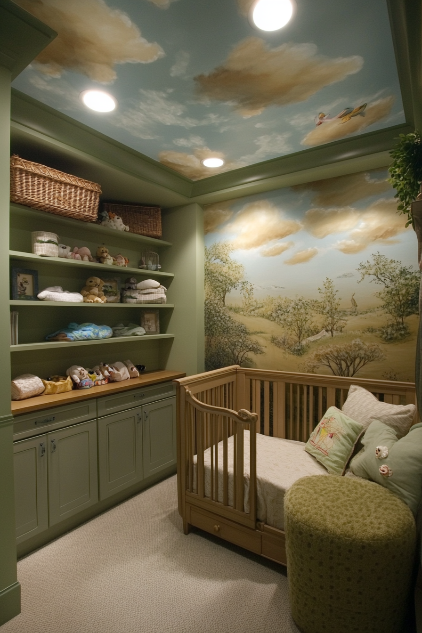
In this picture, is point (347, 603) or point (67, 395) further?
point (67, 395)

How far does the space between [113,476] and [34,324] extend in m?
1.30

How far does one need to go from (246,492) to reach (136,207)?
2.49 metres

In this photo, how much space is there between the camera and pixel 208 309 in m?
3.38

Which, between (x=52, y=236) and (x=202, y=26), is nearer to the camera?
(x=202, y=26)

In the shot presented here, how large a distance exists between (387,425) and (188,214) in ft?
8.14

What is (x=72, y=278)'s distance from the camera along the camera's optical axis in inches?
110

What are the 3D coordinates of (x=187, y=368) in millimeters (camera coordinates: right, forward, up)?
(-230, 3346, -513)

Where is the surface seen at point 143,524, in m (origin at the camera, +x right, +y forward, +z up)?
(-0.47, 2.39, -1.47)

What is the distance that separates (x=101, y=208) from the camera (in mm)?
3043

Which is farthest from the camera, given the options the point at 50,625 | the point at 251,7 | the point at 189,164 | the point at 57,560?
the point at 189,164

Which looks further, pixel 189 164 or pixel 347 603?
pixel 189 164

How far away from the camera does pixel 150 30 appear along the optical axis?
4.90 feet

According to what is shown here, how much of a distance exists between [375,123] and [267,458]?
7.56 ft

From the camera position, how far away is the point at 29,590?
1.82 metres

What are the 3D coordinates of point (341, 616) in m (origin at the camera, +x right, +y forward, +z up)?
(0.54, 1.41, -1.25)

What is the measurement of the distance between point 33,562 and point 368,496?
1.96m

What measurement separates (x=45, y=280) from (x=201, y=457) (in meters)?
1.74

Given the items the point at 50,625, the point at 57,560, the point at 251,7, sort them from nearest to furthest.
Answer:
the point at 251,7
the point at 50,625
the point at 57,560

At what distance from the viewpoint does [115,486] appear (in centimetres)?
259

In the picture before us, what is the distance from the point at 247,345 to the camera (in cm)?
315

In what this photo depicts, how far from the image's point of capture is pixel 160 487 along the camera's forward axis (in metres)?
2.91

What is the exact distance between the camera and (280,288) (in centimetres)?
295
